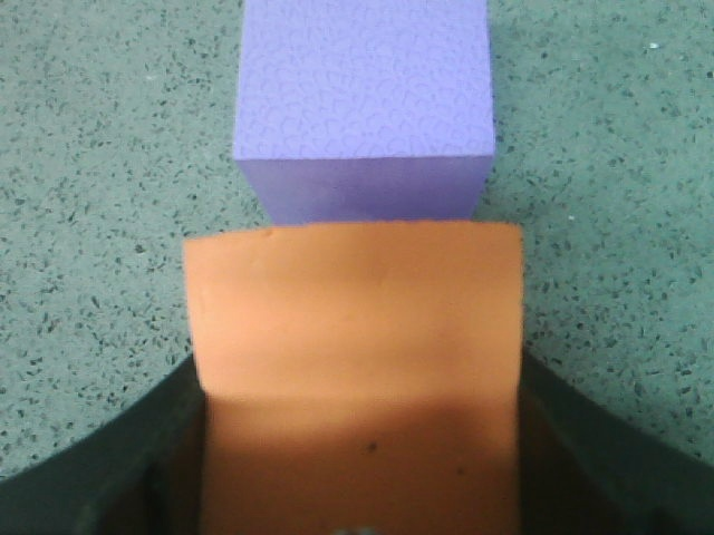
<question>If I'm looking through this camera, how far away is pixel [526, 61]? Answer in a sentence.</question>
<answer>Seen from the camera, pixel [526, 61] lies at a depth of 0.194 m.</answer>
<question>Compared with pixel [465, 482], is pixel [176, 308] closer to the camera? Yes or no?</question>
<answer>no</answer>
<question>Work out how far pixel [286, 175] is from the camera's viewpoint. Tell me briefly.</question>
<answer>The distance from the camera to pixel [286, 175] is 0.132 m.</answer>
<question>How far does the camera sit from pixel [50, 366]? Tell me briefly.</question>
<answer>By my estimate, pixel [50, 366] is 0.174 m from the camera.</answer>
